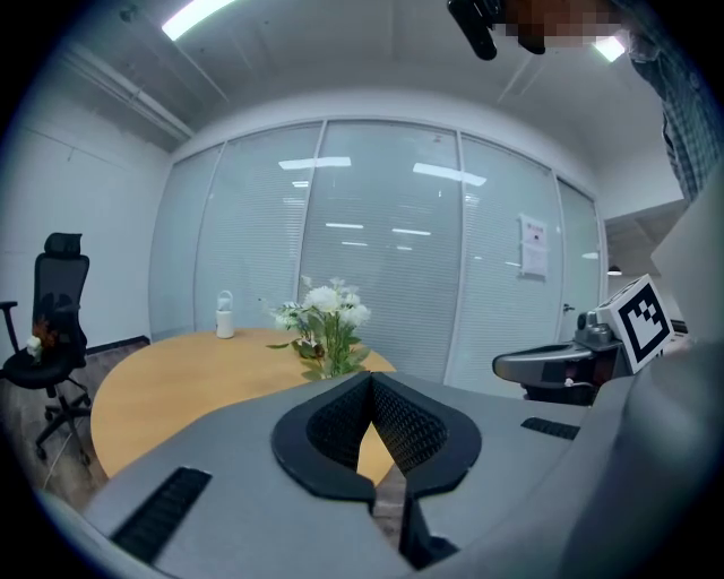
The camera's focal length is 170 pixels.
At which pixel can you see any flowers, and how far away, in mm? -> column 326, row 311, 271 mm
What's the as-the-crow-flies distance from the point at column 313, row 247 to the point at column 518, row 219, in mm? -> approximately 1556 mm
